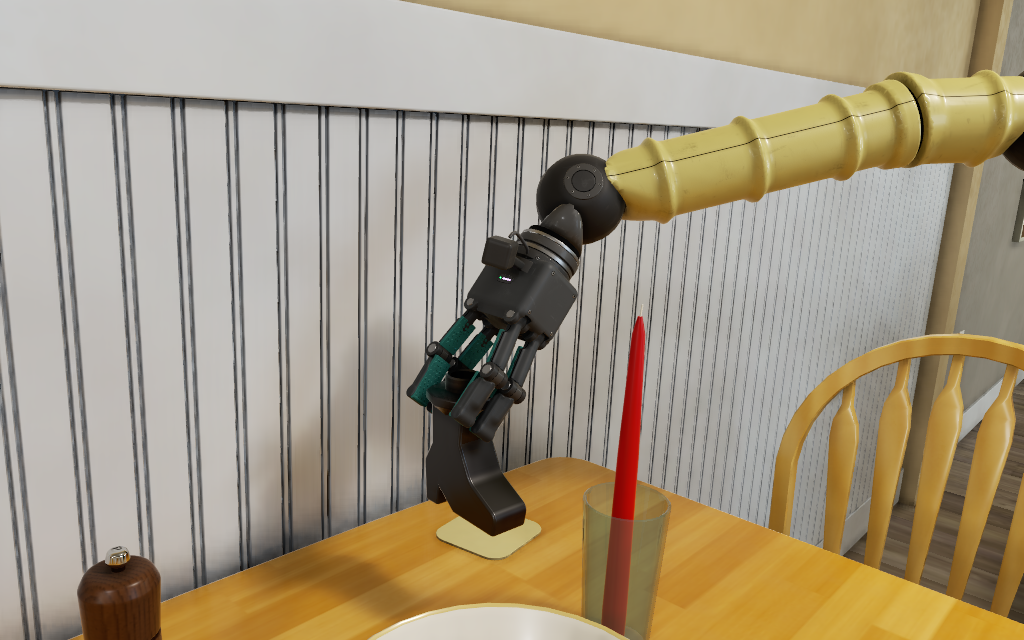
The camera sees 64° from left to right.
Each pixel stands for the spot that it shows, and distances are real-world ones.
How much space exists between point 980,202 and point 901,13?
1.304m

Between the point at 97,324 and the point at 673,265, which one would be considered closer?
the point at 97,324

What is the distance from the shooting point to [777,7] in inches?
59.73

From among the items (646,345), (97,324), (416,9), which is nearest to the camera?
(97,324)

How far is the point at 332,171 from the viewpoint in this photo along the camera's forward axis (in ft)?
2.744

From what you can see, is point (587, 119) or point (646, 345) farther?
point (646, 345)

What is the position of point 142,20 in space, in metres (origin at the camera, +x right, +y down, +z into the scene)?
(-0.298, -0.241, 0.656)

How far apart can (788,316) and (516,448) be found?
920 mm

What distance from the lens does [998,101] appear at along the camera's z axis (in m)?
0.761

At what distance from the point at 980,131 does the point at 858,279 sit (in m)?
1.438

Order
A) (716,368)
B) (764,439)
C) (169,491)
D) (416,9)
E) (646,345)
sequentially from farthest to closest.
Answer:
(764,439) → (716,368) → (646,345) → (416,9) → (169,491)

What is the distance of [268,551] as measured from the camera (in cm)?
86.8

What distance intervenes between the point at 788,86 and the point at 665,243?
471mm

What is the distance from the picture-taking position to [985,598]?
2.302m

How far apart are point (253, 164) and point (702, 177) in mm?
422

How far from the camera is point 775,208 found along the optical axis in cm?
166.4

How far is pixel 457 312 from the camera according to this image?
1.018 m

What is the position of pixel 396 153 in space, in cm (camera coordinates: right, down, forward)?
(-12.7, -18.4, 89.8)

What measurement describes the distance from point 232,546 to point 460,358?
313 millimetres

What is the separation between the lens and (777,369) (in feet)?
6.009

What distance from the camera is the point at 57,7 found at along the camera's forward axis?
60.9 cm

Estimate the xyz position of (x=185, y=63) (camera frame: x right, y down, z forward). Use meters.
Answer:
(-0.276, -0.217, 0.689)

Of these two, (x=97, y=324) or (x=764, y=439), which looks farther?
(x=764, y=439)
